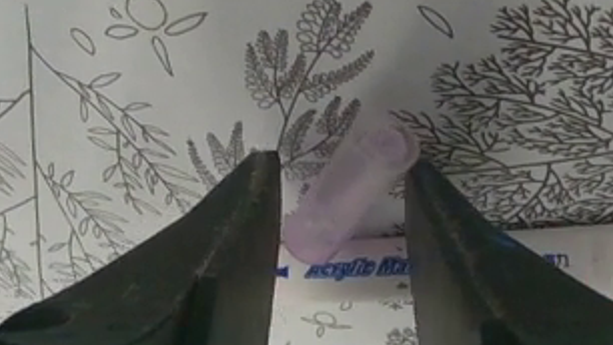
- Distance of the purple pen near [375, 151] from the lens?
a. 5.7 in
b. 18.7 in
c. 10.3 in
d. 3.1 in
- a
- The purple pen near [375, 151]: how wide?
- 0.4 in.
